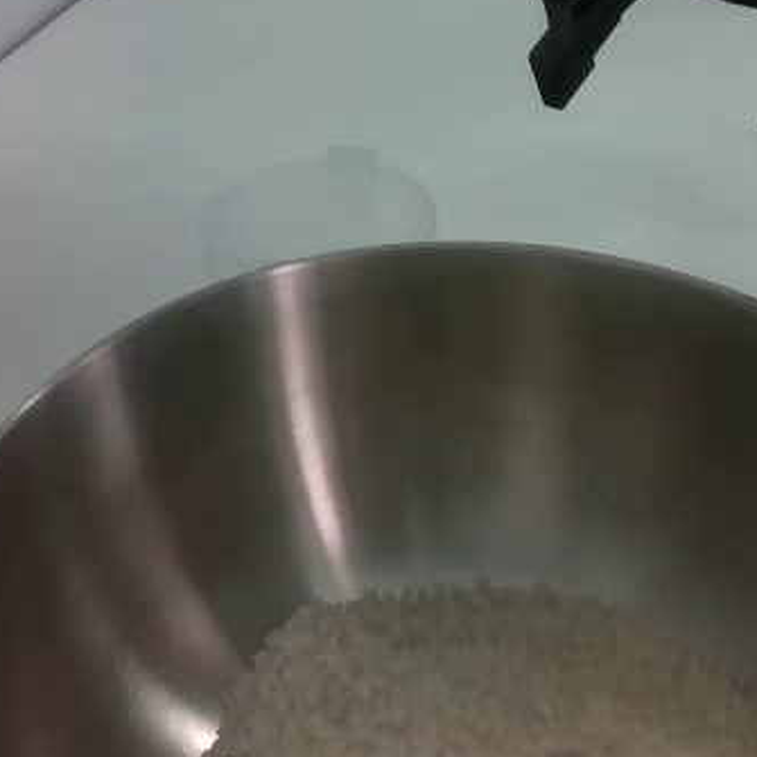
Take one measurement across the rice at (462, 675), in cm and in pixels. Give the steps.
Real size ≈ 12.1 cm
Endpoints: (247, 675), (728, 675)
Size in pixels = 728 - 247 = 481 px
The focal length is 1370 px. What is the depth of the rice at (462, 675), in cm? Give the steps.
Depth = focal length * real size / size in pixels = 1370 * 12.1 / 481 = 34.5 cm
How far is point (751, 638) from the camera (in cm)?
34.5
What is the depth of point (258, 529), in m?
0.370
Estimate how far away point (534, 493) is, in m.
0.381
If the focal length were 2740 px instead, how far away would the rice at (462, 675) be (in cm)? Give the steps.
Depth = focal length * real size / size in pixels = 2740 * 12.1 / 481 = 68.9 cm
